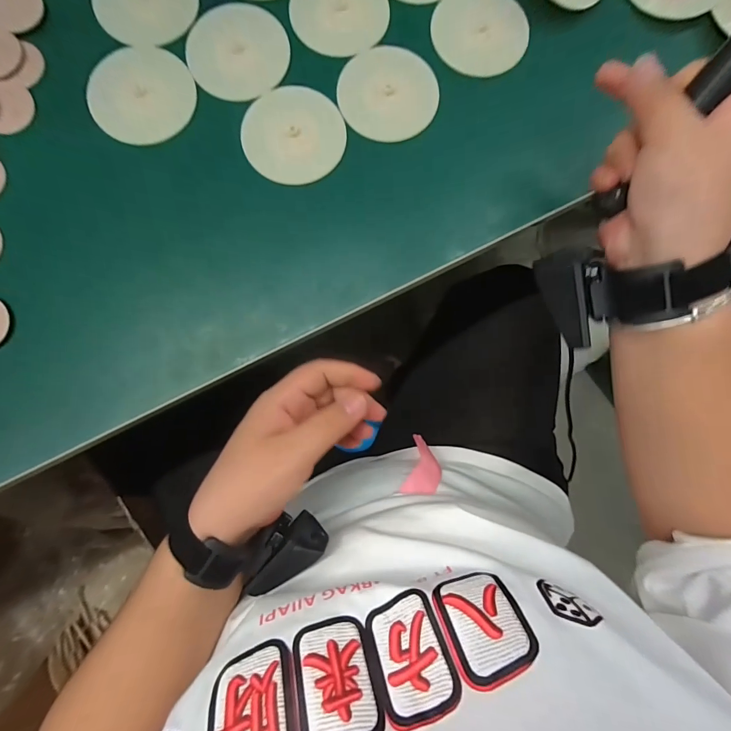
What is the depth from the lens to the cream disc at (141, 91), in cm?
30.4
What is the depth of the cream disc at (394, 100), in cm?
31.7
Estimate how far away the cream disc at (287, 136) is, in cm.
30.8
